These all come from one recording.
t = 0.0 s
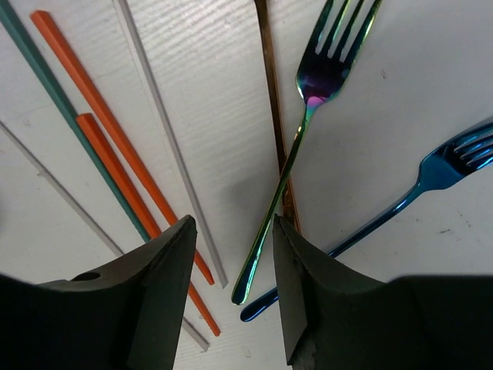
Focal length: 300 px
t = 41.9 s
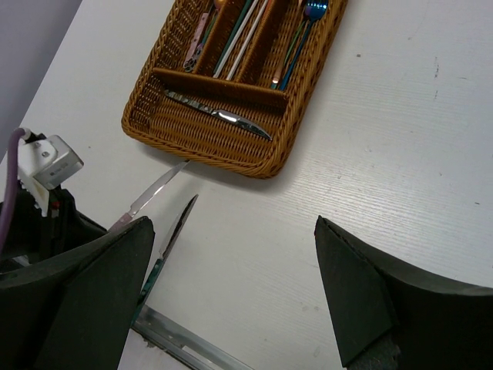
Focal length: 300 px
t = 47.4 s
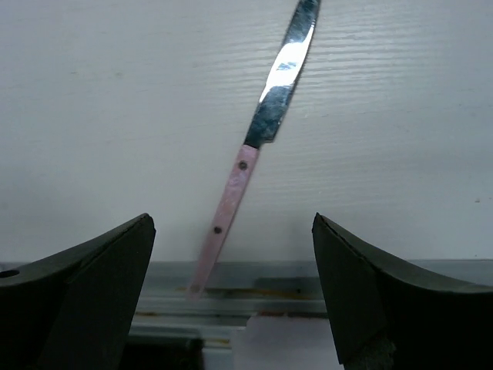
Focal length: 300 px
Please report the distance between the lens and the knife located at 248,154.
~19.5 centimetres
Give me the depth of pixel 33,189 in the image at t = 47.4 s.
~22.7 centimetres
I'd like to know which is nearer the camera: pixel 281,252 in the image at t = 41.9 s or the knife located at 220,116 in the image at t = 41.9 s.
Pixel 281,252 in the image at t = 41.9 s
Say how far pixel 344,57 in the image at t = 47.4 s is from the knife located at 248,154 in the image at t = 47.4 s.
~8.2 centimetres
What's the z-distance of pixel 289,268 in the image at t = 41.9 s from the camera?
~41.4 centimetres
